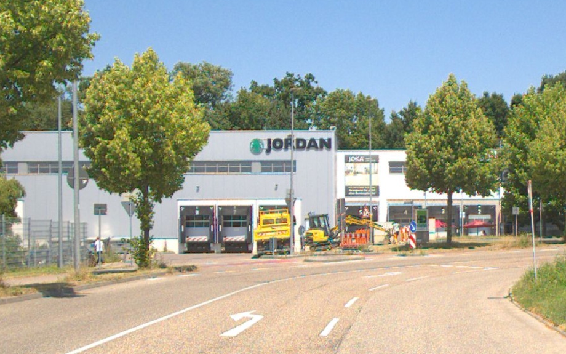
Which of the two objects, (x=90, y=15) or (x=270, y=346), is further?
(x=90, y=15)

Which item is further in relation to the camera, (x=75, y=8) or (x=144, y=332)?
(x=75, y=8)

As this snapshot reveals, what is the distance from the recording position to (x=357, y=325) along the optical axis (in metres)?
16.6

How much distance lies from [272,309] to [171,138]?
1667cm

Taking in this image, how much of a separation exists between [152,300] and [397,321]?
702cm

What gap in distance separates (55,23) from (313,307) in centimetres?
759

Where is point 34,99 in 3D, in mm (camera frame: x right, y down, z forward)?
(-5633, -1668, 23899)

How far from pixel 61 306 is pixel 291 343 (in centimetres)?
783

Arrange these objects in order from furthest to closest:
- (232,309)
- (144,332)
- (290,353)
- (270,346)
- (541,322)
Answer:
(232,309), (541,322), (144,332), (270,346), (290,353)

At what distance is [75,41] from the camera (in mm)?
21252

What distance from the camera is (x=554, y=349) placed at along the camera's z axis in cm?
1299

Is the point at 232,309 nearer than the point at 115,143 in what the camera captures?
Yes

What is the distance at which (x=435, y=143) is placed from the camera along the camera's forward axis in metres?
61.6

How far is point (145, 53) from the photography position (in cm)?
3692

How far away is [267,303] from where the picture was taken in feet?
70.7

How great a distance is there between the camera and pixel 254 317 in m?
18.1

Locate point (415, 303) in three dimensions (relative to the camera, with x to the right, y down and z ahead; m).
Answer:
(2.91, 2.65, 21.73)

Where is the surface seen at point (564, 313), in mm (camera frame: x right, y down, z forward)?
(4862, 2235, 16718)

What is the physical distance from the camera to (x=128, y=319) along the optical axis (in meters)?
17.7

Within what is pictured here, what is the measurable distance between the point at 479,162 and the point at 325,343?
161 feet

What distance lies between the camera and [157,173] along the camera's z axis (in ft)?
121

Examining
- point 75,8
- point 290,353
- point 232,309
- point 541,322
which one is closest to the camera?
point 290,353

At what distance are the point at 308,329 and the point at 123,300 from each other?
7.59m
